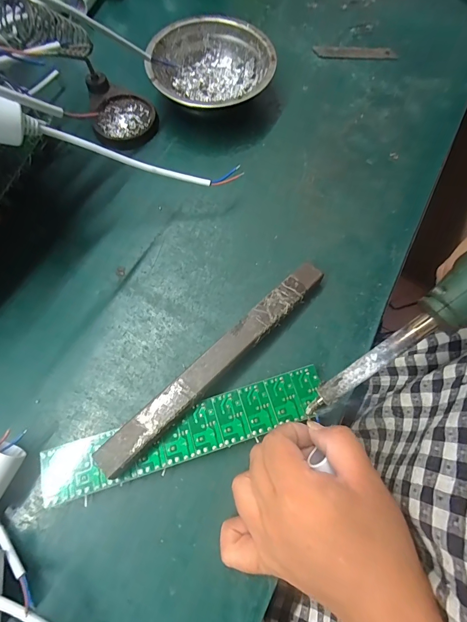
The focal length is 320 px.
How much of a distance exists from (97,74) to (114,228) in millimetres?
177

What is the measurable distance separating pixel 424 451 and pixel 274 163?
0.936 feet

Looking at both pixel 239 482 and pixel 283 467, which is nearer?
pixel 283 467

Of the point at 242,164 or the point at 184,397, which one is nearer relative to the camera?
the point at 184,397

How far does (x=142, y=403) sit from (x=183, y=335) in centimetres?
6.2

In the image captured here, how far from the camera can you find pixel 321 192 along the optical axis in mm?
323

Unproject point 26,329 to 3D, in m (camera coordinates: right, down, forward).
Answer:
(-0.173, 0.015, 0.271)

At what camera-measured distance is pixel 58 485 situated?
0.216 metres

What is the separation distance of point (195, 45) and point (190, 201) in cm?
19.0

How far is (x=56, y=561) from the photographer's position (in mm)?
218

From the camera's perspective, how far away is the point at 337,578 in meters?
0.168

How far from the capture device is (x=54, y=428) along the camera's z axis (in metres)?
0.244

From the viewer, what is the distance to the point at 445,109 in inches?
13.84

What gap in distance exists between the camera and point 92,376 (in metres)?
0.257

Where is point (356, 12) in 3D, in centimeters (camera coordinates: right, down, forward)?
(14.7, -36.0, 38.8)

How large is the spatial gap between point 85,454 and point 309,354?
18.2 centimetres

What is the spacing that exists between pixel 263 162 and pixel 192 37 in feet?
0.531

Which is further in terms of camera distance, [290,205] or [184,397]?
[290,205]

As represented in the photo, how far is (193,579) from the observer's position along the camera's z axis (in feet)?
0.705

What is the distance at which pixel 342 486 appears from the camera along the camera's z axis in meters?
0.184

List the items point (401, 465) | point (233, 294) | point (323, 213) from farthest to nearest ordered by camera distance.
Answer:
point (323, 213), point (233, 294), point (401, 465)

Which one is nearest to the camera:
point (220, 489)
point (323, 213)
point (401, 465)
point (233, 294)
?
point (401, 465)

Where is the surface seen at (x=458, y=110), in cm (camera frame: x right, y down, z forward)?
(24.6, -21.9, 35.2)
